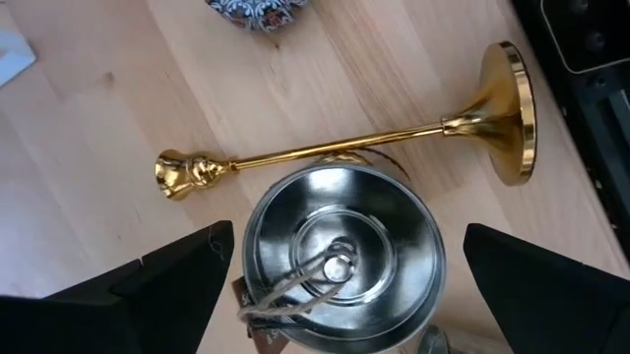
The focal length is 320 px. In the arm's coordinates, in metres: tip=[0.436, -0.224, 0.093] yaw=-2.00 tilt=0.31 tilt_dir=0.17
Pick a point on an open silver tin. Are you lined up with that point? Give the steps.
Open silver tin: pixel (339, 261)
Where the gripper would land: (350, 227)
Gap right in the picture ≈ -0.004 m
Gap up in the picture ≈ -0.013 m
Picture right, in the arm's axes = (cos(yaw), sin(yaw)) = (cos(-2.00), sin(-2.00)) = (-0.416, -0.909)
Picture up, in the arm's axes = (-sin(yaw), cos(yaw)) = (0.909, -0.416)
Move = gap right * picture right + gap up * picture up = -0.004 * (-0.416, -0.909) + (-0.013) * (0.909, -0.416) = (-0.010, 0.009) m
Target = tip + move = (0.436, -0.224) + (-0.010, 0.009) = (0.426, -0.215) m
Length of the move = sqrt((-0.010)^2 + 0.009^2) = 0.013 m
Lined up (within 0.02 m)? 0.013 < 0.02, so yes
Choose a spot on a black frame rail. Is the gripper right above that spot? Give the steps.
Black frame rail: pixel (582, 39)
Where the gripper would land: (350, 227)
Gap right in the picture ≈ 0.103 m
Gap up in the picture ≈ 0.079 m
Picture right, in the arm's axes = (cos(yaw), sin(yaw)) = (cos(-2.00), sin(-2.00)) = (-0.416, -0.909)
Picture up, in the arm's axes = (-sin(yaw), cos(yaw)) = (0.909, -0.416)
Move = gap right * picture right + gap up * picture up = 0.103 * (-0.416, -0.909) + 0.079 * (0.909, -0.416) = (0.029, -0.126) m
Target = tip + move = (0.436, -0.224) + (0.029, -0.126) = (0.465, -0.350) m
Length of the move = sqrt(0.029^2 + (-0.126)^2) = 0.129 m
Lined up (within 0.02 m)? 0.129 >= 0.02, so no
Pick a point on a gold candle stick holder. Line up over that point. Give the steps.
Gold candle stick holder: pixel (335, 147)
Where the gripper would land: (350, 227)
Gap right in the picture ≈ -0.016 m
Gap up in the picture ≈ 0.030 m
Picture right, in the arm's axes = (cos(yaw), sin(yaw)) = (cos(-2.00), sin(-2.00)) = (-0.416, -0.909)
Picture up, in the arm's axes = (-sin(yaw), cos(yaw)) = (0.909, -0.416)
Move = gap right * picture right + gap up * picture up = -0.016 * (-0.416, -0.909) + 0.030 * (0.909, -0.416) = (0.034, 0.002) m
Target = tip + move = (0.436, -0.224) + (0.034, 0.002) = (0.470, -0.222) m
Length of the move = sqrt(0.034^2 + 0.002^2) = 0.034 m
Lined up already (within 0.02 m)? 0.034 >= 0.02, so no
